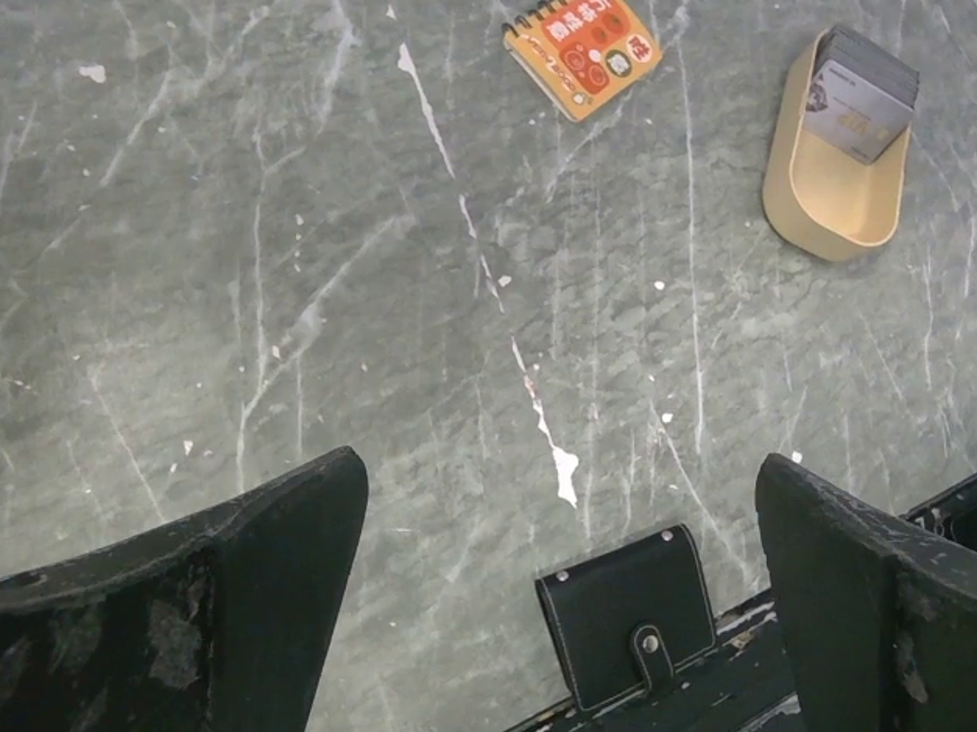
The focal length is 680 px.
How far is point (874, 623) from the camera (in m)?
0.087
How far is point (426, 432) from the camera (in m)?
0.402
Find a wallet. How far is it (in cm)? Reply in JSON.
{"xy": [627, 603], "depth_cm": 40.4}
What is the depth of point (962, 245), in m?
0.598
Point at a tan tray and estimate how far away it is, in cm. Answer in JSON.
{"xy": [828, 195], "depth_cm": 54.8}
